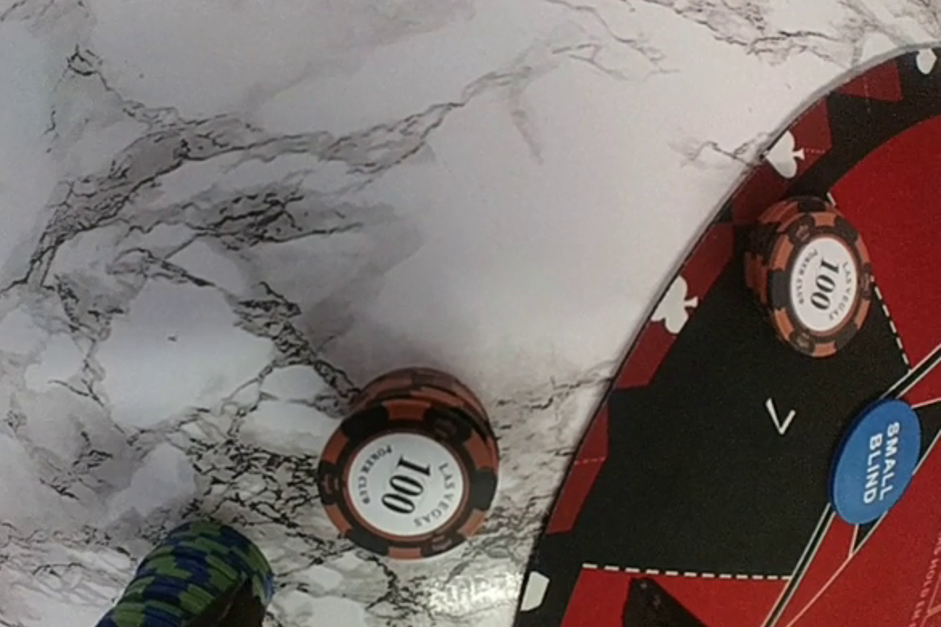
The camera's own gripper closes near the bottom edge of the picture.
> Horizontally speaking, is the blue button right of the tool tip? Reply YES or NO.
YES
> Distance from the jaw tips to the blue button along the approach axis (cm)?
Around 5.3 centimetres
